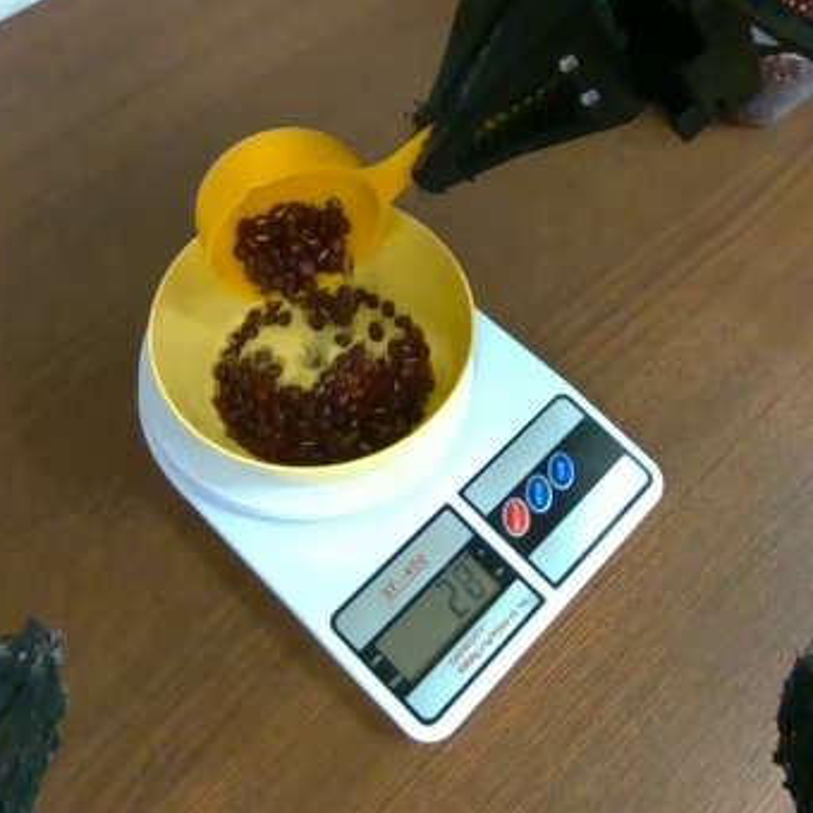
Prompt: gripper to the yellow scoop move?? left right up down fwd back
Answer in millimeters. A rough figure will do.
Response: 45 millimetres to the left, 33 millimetres up, 189 millimetres forward

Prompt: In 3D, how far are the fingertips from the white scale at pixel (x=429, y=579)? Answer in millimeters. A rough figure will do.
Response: around 216 millimetres

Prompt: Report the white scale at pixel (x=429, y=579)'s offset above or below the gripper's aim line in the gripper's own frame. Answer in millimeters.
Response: 124 millimetres down

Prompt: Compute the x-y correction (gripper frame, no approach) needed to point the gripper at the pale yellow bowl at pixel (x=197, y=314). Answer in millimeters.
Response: 94 millimetres to the left, 30 millimetres down

